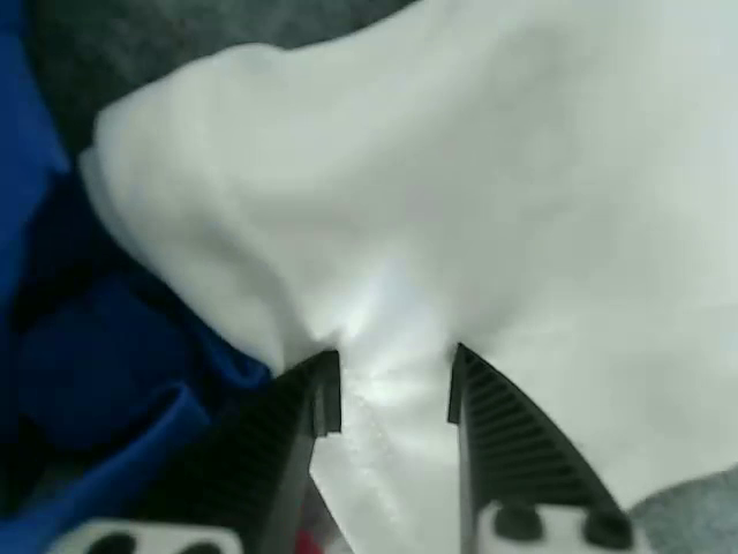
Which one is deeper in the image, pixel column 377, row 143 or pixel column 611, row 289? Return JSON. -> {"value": "pixel column 611, row 289"}
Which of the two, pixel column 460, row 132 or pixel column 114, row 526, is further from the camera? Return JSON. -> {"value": "pixel column 460, row 132"}
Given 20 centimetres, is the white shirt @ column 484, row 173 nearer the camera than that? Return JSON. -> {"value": true}
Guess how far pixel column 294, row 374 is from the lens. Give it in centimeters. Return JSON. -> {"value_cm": 11.5}
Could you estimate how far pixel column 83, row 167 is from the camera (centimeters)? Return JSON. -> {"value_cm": 9.7}
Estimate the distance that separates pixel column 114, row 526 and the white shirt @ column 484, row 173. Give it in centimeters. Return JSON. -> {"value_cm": 8.7}
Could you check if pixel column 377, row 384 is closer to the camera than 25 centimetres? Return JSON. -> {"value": true}
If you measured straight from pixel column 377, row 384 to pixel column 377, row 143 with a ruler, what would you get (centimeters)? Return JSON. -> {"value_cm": 6.1}
